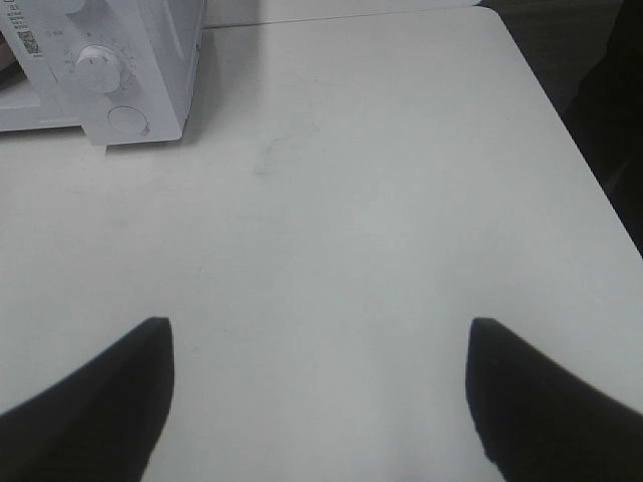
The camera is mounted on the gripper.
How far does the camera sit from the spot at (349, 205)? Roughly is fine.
47 cm
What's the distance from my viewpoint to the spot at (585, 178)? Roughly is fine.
48 cm
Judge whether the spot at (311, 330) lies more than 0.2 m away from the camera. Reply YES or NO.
YES
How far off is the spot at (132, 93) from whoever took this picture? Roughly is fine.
47 cm
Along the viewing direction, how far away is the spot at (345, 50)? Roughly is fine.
65 cm
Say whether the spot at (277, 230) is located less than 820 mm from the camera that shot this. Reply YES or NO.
YES
